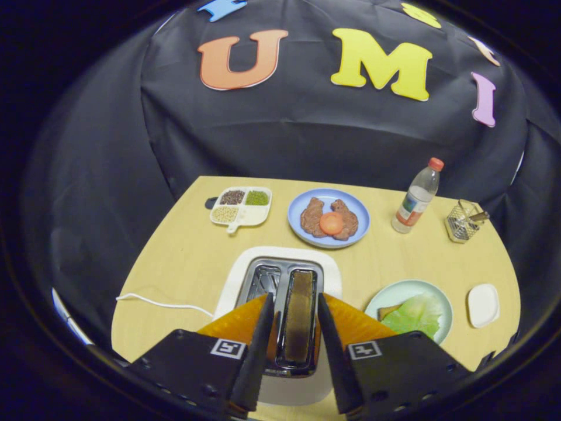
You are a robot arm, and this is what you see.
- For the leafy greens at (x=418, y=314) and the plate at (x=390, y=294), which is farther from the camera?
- The plate.
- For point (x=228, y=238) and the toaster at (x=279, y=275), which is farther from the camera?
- Point (x=228, y=238).
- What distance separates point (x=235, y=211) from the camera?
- Approximately 47.5 centimeters.
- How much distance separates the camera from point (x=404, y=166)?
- Approximately 61.0 centimeters.
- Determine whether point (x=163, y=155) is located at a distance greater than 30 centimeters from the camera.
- Yes.
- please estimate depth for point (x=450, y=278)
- Approximately 28.7 centimeters.
